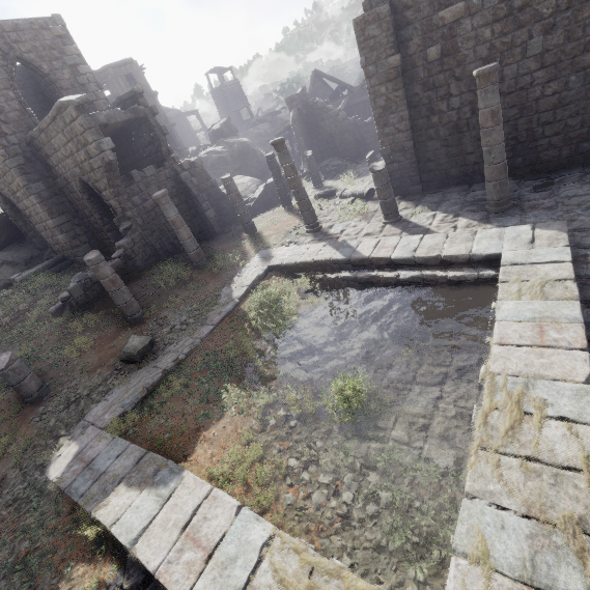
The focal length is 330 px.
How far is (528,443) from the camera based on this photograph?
13.9ft

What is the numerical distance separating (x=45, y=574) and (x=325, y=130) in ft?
84.0

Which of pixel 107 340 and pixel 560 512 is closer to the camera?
pixel 560 512

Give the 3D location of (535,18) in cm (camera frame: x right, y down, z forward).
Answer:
(695, -800, 930)

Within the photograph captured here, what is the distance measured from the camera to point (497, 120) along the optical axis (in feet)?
28.8

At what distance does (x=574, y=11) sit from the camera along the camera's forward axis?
887 cm

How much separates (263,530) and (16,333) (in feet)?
40.0

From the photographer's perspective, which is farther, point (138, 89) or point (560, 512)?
point (138, 89)

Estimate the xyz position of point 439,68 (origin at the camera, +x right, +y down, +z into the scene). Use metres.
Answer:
(4.90, -7.69, 11.02)

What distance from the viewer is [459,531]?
3803 millimetres

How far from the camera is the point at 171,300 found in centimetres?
1213

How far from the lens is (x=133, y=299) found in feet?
37.3

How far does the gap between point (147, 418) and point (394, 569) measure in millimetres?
6078

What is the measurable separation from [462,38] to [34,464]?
1667cm

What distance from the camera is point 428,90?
1152 cm

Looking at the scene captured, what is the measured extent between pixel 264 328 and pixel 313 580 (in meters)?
6.43

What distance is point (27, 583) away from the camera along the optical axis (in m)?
5.38

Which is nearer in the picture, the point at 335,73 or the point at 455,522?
the point at 455,522

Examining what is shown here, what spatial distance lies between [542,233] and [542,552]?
678cm

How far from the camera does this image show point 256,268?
40.8ft

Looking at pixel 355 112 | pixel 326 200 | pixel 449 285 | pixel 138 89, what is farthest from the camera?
pixel 355 112

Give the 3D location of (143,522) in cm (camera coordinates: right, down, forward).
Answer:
(-235, 352, 529)

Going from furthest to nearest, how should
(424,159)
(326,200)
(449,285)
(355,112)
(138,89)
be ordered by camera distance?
(355,112) > (326,200) > (138,89) > (424,159) > (449,285)
